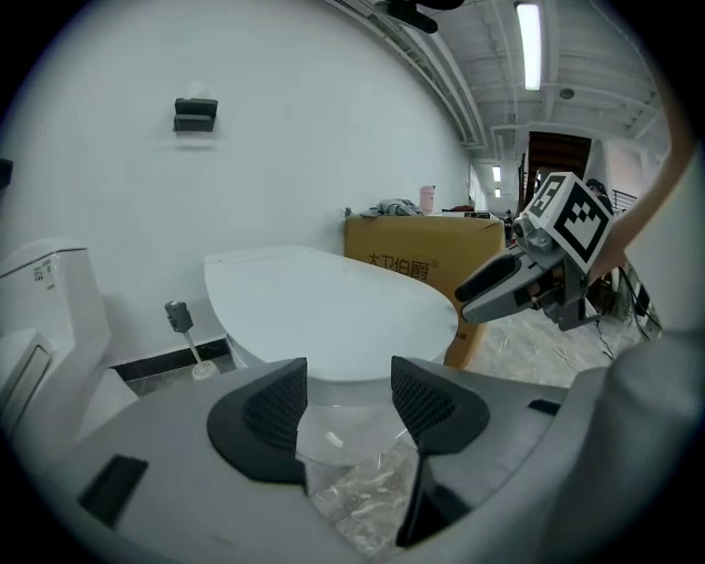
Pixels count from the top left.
is point <275, 209> closer than 20 inches to the camera
(yes/no)

No.

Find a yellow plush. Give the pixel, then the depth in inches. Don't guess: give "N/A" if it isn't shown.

N/A

From this vantage point, how far off is point <458, 393>?

About 1.9 inches.

Along the viewing direction, how far away is the plain white wall at <310, 132>? Don't guess: give "N/A" if it isn't shown.

About 27.9 inches.

